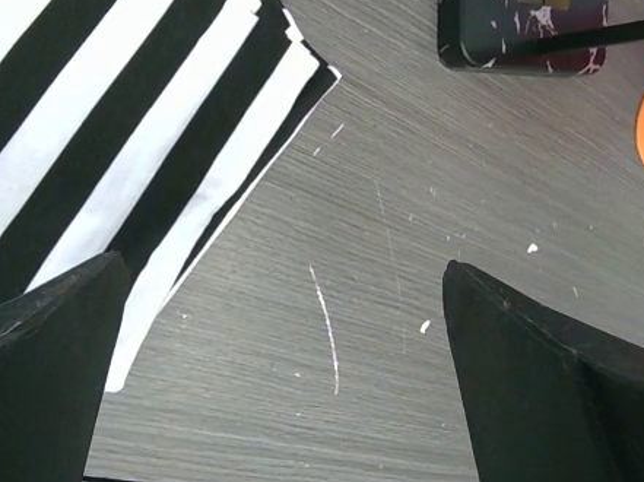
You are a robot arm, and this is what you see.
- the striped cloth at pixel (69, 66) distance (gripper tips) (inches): 6
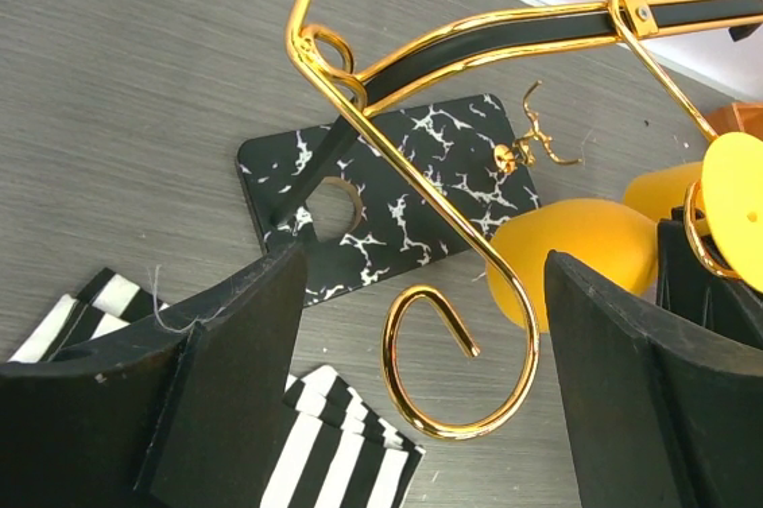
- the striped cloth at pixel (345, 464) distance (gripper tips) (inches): 12
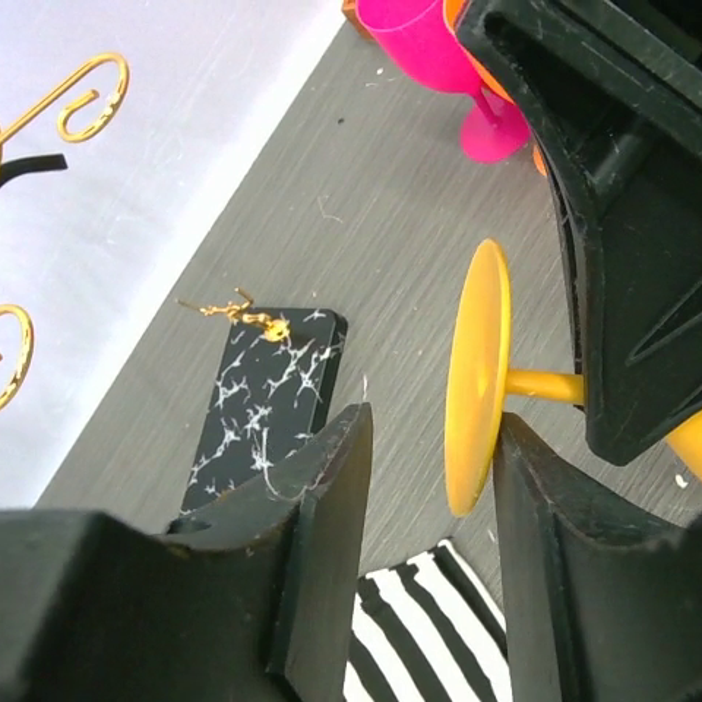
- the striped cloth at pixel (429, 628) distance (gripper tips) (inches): 12
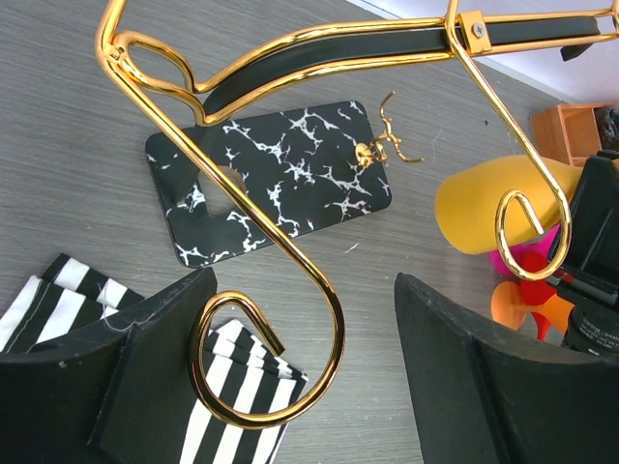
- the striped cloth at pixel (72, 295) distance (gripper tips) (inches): 11
